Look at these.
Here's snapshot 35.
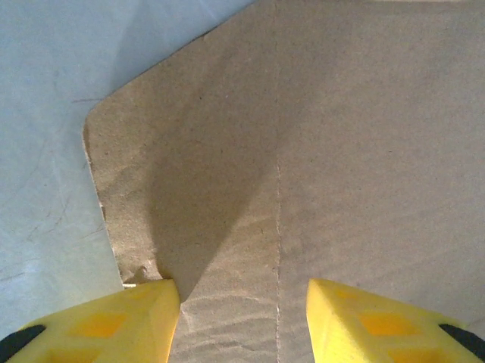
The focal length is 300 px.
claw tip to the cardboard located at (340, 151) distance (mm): 55
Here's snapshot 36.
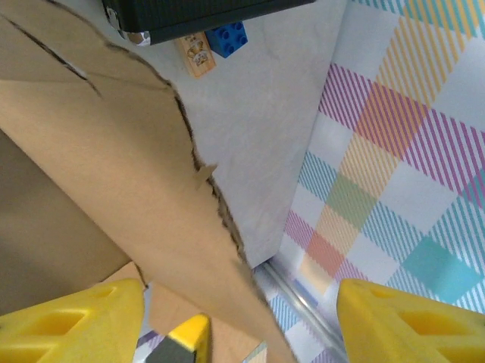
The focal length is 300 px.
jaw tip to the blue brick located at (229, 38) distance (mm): 264
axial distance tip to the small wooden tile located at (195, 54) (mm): 268
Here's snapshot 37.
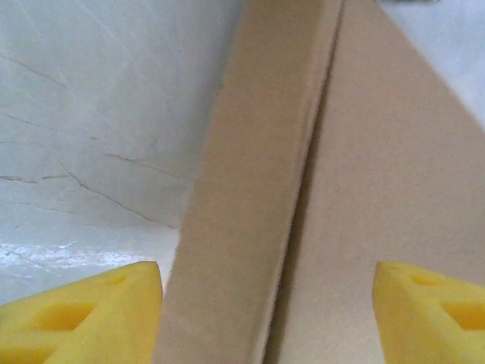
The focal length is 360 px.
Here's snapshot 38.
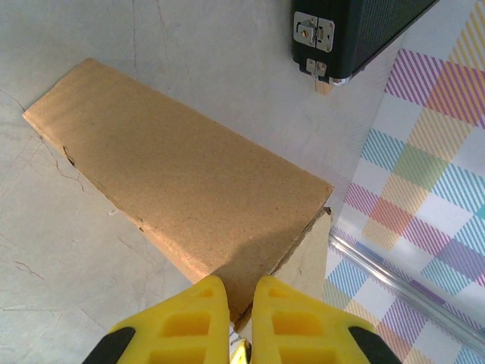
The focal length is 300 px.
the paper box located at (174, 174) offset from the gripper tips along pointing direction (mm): 38
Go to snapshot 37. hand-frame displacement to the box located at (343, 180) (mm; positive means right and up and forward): [+28, +3, +43]
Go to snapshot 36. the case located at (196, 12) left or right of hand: left
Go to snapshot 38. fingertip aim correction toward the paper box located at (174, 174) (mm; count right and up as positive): [-25, +24]
